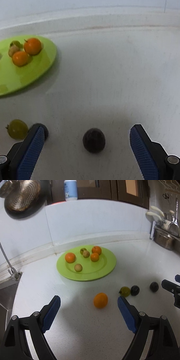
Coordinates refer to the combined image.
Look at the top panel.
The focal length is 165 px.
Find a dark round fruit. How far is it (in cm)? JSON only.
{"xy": [94, 140], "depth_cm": 18.0}
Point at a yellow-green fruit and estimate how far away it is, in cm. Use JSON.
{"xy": [17, 128], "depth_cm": 19.4}
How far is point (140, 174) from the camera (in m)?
0.17
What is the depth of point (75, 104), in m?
0.25
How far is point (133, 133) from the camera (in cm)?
10.7
